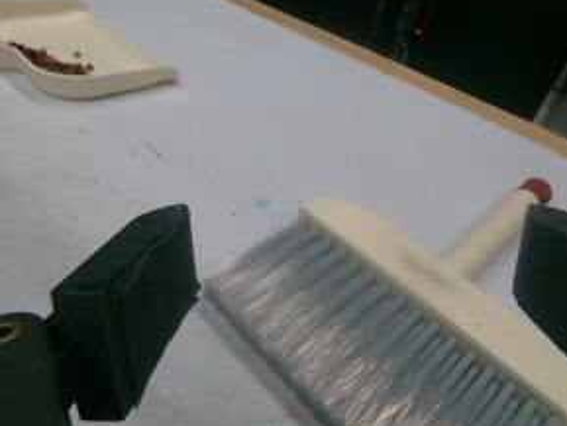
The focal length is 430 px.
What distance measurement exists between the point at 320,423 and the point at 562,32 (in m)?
1.620

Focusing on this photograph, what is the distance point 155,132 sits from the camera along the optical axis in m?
0.315

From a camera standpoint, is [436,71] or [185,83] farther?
[436,71]

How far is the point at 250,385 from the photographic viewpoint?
18.5 centimetres

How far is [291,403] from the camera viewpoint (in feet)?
0.594

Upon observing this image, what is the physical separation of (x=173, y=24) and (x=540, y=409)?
48.7 centimetres

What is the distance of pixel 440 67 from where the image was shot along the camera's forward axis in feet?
6.007

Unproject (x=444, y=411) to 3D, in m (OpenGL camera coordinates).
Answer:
(0.068, -0.084, -0.174)

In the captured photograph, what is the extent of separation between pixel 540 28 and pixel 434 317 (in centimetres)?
158.9

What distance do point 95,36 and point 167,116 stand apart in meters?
0.166

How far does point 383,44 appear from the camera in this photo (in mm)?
1797

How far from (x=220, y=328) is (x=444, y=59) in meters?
1.905

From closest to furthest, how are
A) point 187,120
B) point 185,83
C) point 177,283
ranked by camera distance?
1. point 177,283
2. point 187,120
3. point 185,83

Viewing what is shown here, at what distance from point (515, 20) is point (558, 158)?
1405mm

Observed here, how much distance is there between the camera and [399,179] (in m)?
0.311

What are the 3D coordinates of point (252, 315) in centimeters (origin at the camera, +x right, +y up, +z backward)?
(-1.4, -4.8, -20.2)

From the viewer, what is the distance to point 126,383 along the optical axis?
7.0 centimetres

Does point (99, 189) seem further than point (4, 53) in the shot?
No

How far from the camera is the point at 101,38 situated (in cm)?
43.0

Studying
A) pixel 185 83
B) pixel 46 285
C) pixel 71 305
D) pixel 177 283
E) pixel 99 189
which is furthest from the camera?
pixel 185 83

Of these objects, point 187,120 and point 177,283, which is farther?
point 187,120

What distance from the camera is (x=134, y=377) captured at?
0.233ft

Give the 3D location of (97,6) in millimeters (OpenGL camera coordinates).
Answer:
(-206, 229, -493)
